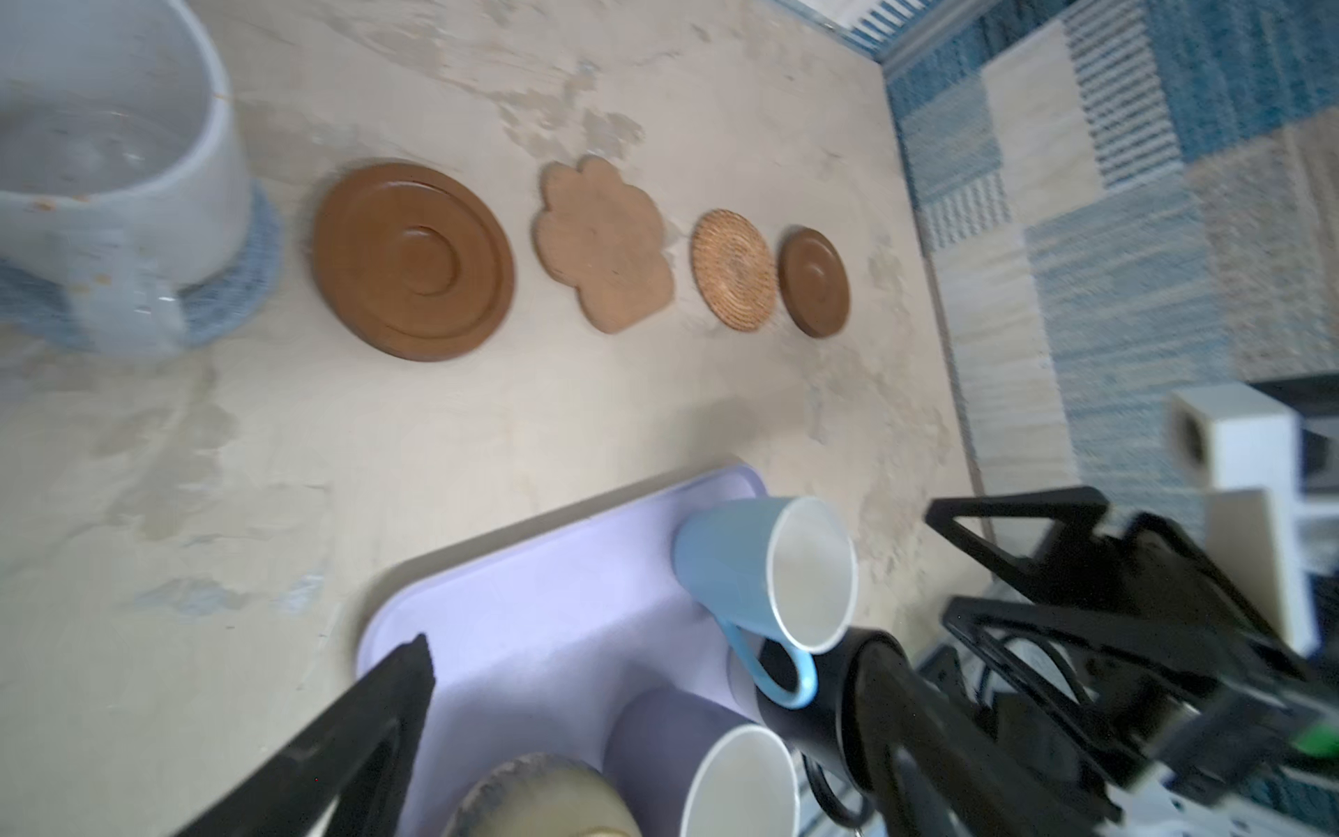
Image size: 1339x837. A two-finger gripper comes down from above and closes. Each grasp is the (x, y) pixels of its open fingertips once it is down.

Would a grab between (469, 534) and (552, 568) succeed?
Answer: No

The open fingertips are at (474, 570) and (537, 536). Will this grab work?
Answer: No

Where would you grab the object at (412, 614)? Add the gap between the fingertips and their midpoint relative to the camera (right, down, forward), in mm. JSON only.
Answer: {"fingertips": [[472, 536], [498, 584]], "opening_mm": 31, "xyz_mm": [-93, 86, 275]}

